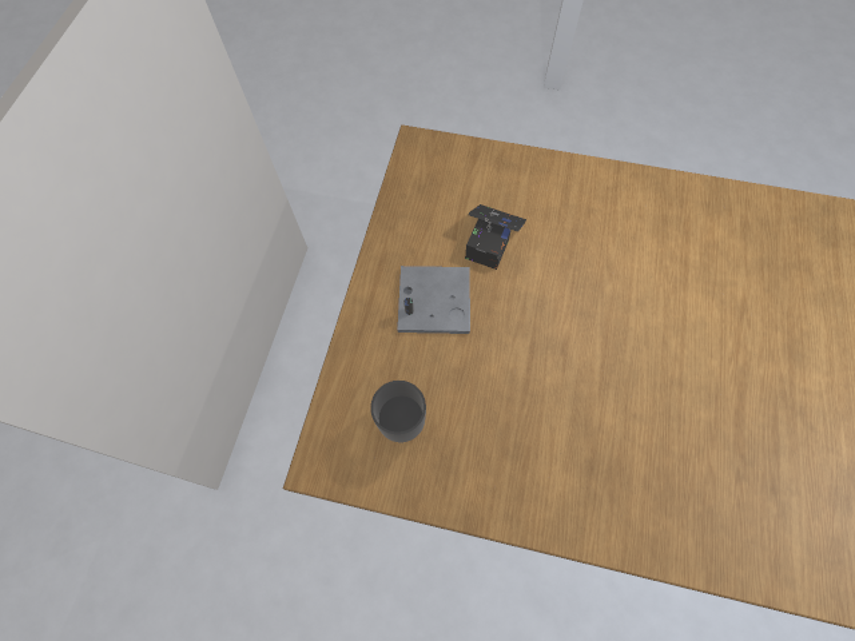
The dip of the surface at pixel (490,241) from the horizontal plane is 0°.
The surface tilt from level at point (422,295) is 0°.
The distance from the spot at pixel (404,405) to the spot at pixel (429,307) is 17.6 cm.
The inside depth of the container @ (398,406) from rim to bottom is 6.6 cm.
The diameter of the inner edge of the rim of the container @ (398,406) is 7.5 cm.
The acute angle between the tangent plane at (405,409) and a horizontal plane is 0°.
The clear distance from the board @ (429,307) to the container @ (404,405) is 11.0 cm.
